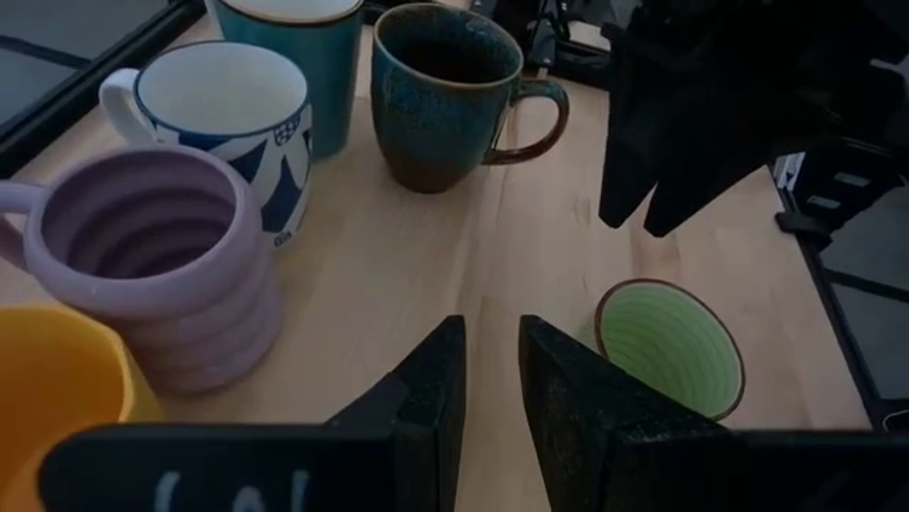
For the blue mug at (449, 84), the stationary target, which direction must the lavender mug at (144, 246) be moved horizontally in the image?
Right
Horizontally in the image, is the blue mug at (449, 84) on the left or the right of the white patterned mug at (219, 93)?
Right
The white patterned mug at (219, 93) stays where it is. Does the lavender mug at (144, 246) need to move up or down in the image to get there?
Up
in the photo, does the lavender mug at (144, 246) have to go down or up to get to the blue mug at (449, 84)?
Up
